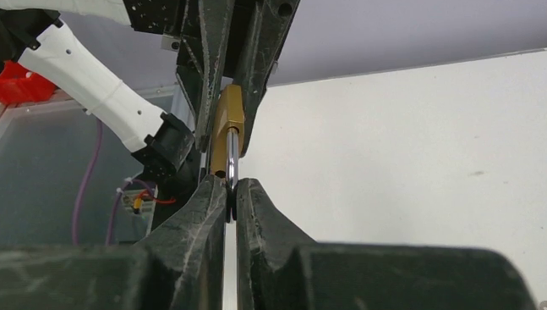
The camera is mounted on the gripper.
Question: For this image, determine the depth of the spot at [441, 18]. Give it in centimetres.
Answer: Roughly 72.8 cm.

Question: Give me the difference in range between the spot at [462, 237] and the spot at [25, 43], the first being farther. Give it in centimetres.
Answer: Roughly 13.8 cm.

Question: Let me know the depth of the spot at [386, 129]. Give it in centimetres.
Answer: Roughly 66.4 cm.

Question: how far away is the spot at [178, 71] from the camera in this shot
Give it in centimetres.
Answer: Roughly 22.4 cm.

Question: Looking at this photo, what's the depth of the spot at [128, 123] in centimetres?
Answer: Roughly 49.0 cm.

